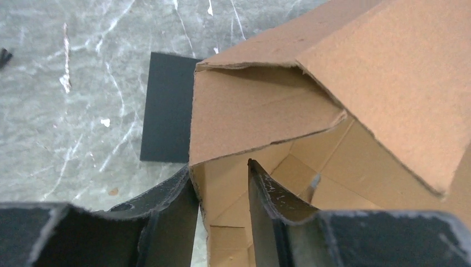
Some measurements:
The flat black box near (166,105) is located 22.1 cm from the end effector's fingertips.
